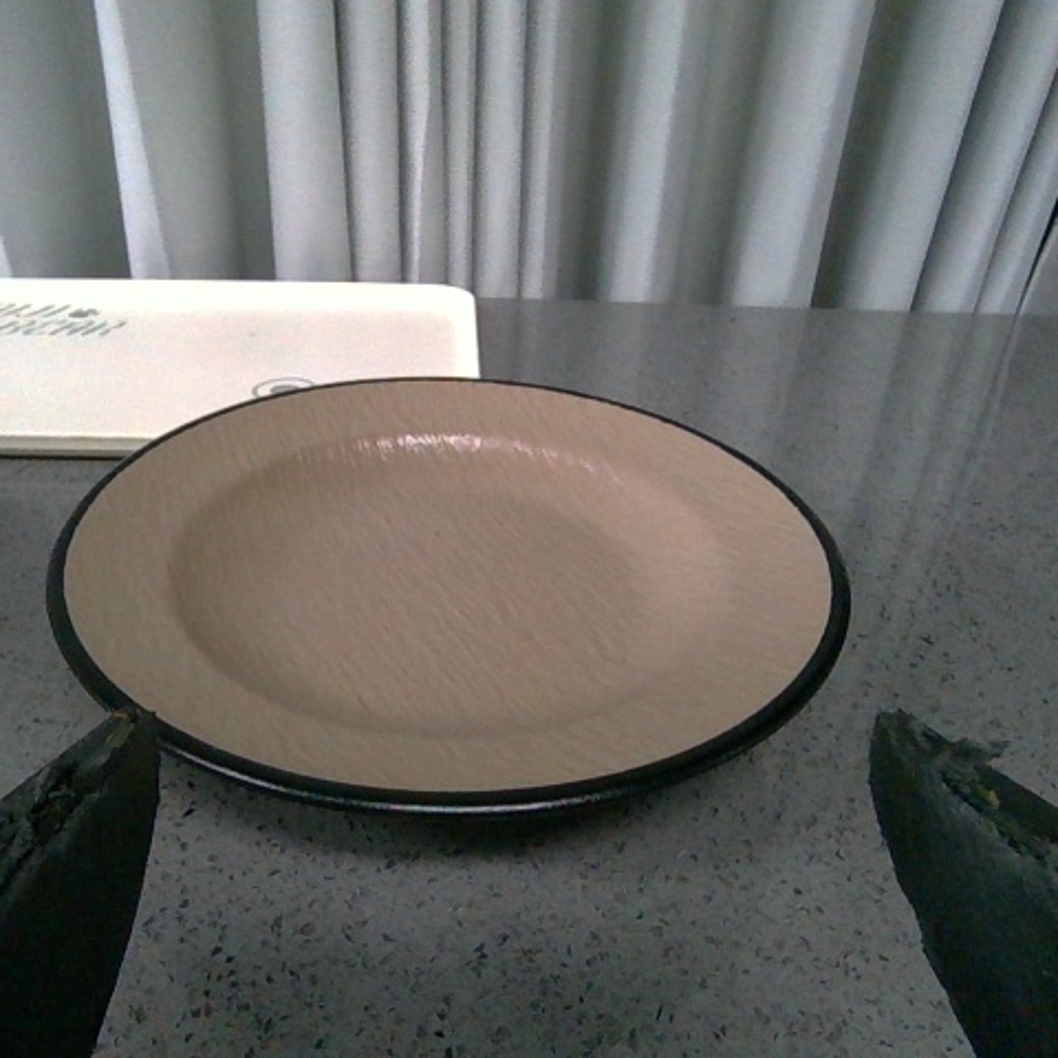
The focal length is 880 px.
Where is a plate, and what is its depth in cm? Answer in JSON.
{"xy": [459, 596], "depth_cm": 28.6}
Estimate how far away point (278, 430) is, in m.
0.322
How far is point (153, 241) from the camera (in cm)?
64.8
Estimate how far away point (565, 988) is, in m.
0.186
